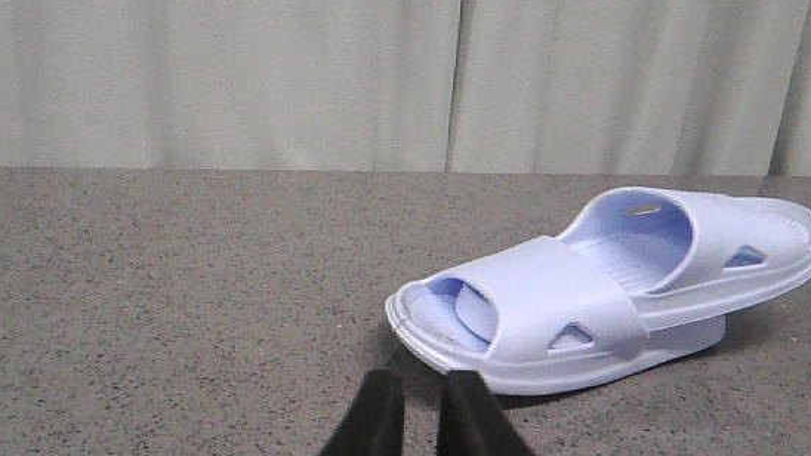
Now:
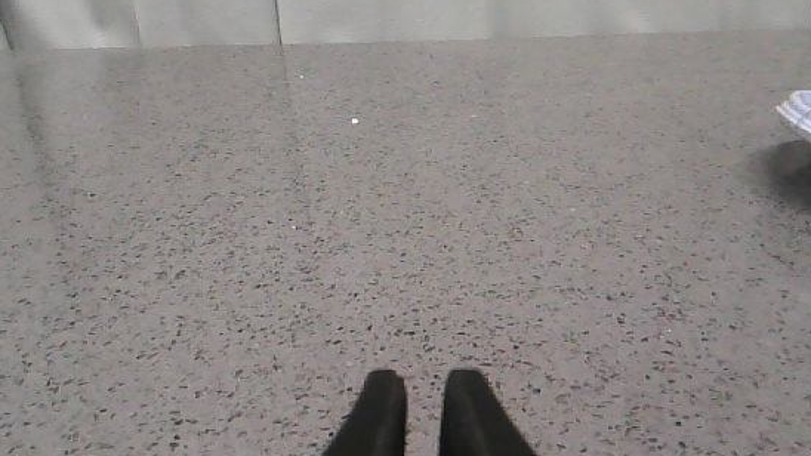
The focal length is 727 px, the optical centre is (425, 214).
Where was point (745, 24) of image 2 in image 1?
[392, 165]
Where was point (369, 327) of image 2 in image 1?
out of view
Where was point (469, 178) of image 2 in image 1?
[103, 372]
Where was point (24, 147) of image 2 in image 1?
out of view
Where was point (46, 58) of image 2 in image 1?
out of view
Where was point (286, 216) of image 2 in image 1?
out of view
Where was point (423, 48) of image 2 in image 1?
[78, 177]
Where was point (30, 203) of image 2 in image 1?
out of view
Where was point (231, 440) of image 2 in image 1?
out of view
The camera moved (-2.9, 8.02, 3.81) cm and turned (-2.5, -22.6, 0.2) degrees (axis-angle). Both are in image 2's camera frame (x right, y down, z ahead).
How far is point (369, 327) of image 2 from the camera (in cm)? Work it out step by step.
Match in image 1: out of view, so can't triangulate
Estimated depth: about 25.7 cm
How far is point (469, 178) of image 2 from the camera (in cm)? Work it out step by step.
Match in image 1: (103, 372)
Lens distortion: small
Corrected for the turn = (103, 372) rotated by (2.5, 22.6, -0.2) degrees = (410, 327)
Disparity in y = 327 - 178 = 149 px
Pixels from centre = 327 - 214 = 113 px
Depth = (focal length * move down - pixels from centre * move ahead) / disparity = (727 * 8.02 - 113 * 3.81) / 149 = (5830.54 - 430.53) / 149 = 5400.01 / 149 = 36.2 cm
